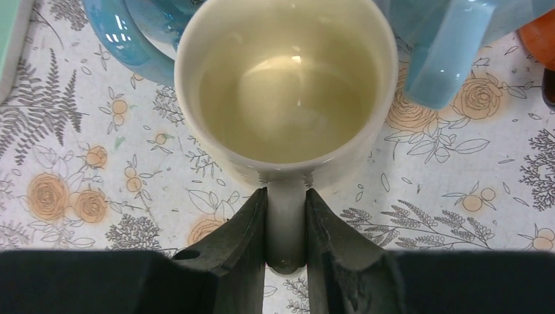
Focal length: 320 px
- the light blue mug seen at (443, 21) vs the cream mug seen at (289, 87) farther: cream mug
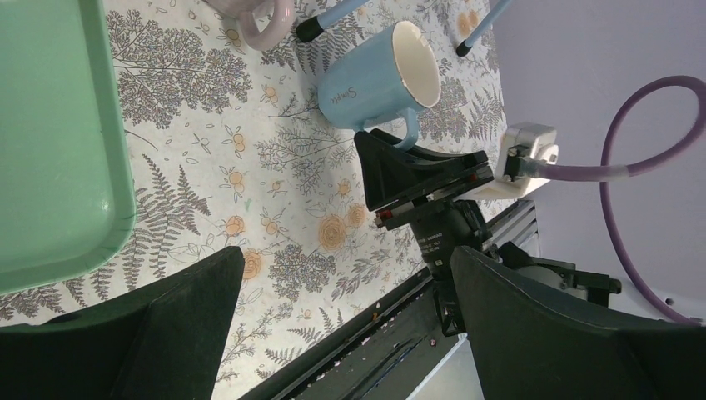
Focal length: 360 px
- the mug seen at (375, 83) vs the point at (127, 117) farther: mug seen at (375, 83)
